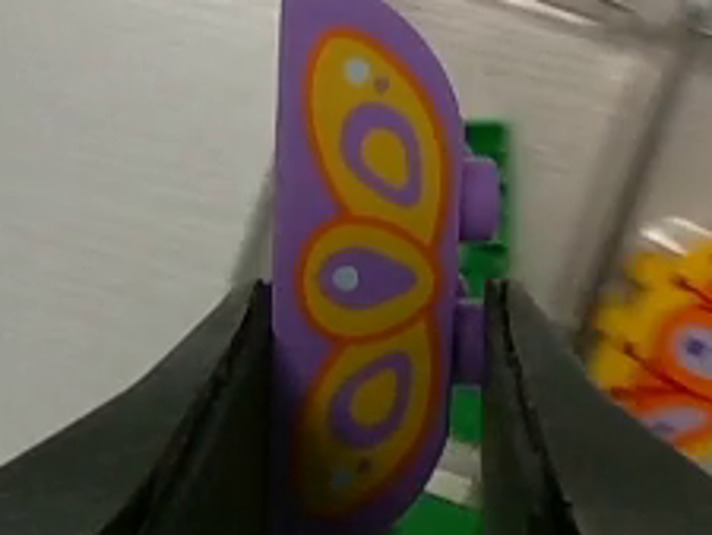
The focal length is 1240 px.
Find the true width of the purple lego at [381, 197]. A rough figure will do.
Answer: 0.02 meters
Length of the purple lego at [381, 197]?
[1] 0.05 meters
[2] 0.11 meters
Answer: 1
